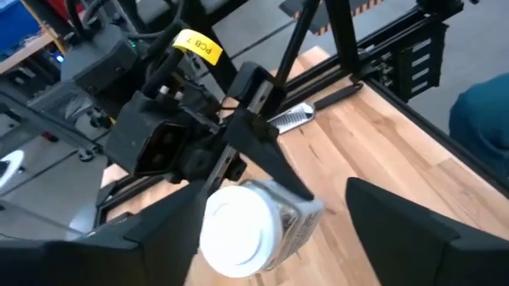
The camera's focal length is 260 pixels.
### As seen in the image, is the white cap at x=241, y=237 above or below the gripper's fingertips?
The white cap at x=241, y=237 appears below the gripper's fingertips in the image.

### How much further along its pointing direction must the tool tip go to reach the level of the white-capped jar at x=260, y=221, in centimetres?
I'd say 0.8 cm.

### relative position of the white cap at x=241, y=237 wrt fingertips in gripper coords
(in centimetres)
Go 1.8 cm to the left, 3.0 cm down and 0.7 cm forward.

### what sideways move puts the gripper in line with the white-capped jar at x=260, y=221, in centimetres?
Close to 0.8 cm to the left.

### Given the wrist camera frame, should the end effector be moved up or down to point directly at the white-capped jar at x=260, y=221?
Down.

